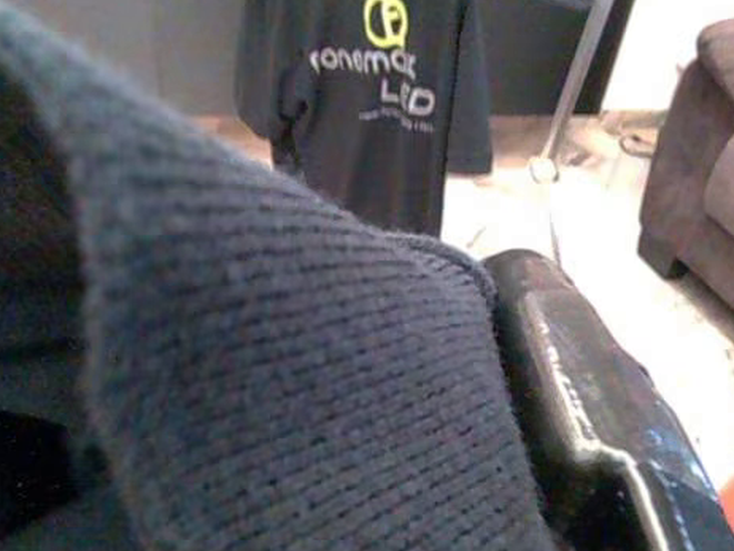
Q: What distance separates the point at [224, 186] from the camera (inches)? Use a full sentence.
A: The camera is separated from the point at [224, 186] by 2.8 inches.
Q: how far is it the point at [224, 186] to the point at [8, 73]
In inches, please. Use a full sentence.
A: As the crow flies, the point at [224, 186] to the point at [8, 73] is 0.9 inches.
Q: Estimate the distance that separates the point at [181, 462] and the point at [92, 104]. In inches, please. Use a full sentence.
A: Measured in 3D, the distance from the point at [181, 462] to the point at [92, 104] is 1.4 inches.
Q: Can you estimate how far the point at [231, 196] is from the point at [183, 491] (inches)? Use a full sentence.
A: The Euclidean distance from the point at [183, 491] to the point at [231, 196] measures 1.2 inches.
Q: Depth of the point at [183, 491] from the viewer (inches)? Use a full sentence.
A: The distance between the lens and the point at [183, 491] is 2.5 inches.
